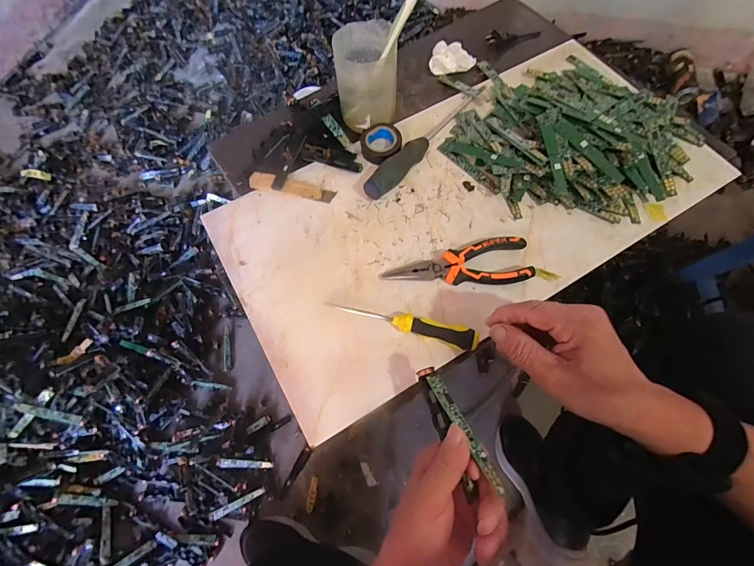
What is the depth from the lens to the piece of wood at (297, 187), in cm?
44.5
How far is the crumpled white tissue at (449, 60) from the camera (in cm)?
53.7
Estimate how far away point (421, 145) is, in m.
0.445
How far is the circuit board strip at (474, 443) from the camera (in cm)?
28.2
